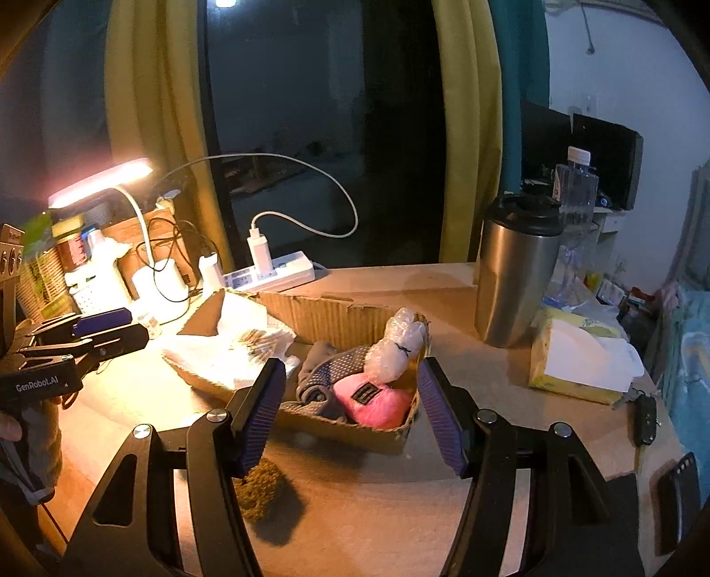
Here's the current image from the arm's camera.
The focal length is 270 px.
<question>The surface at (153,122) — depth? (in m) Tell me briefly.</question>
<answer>From the viewpoint of this photo, the surface at (153,122) is 0.398m away.</answer>
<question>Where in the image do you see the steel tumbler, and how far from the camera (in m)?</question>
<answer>(514,274), 0.233m</answer>
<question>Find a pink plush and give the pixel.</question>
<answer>(376,401)</answer>
